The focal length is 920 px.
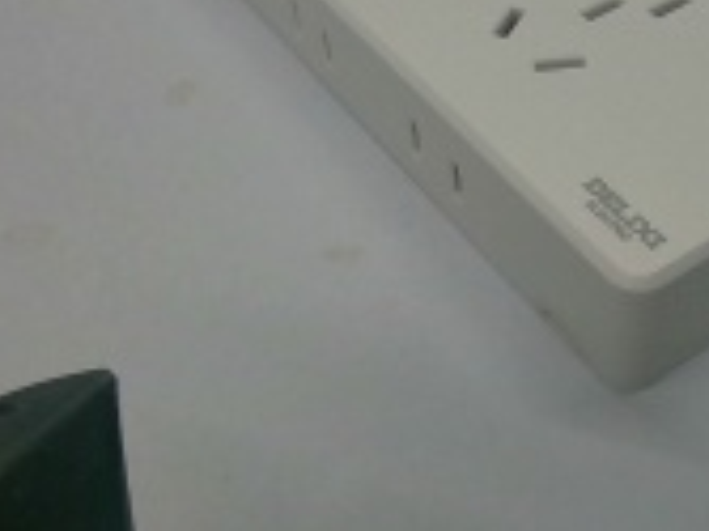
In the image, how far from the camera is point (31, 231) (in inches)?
6.91

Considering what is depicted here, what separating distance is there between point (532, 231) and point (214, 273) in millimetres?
58

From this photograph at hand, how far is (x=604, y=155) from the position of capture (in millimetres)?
131

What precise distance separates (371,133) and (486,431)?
6.8 cm

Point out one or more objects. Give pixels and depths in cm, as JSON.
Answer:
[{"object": "power strip", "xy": [604, 27], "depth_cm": 14.9}]

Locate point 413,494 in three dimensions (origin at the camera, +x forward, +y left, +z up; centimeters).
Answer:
(12.8, -0.9, -3.2)

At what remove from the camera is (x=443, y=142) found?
14.8cm

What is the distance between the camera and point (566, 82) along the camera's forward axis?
142 mm

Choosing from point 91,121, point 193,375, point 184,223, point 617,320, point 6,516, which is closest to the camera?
point 6,516

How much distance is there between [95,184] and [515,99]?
0.272 ft

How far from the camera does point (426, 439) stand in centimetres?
13.3

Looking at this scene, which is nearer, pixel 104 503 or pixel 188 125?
pixel 104 503

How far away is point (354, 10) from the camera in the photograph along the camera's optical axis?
16.3 centimetres

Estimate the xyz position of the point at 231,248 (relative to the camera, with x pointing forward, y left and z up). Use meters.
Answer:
(0.165, 0.021, 0.003)

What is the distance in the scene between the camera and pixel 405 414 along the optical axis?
13.7cm

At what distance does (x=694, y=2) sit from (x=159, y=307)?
102mm

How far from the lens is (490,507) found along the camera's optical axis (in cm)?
12.5

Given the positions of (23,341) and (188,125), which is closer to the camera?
(23,341)
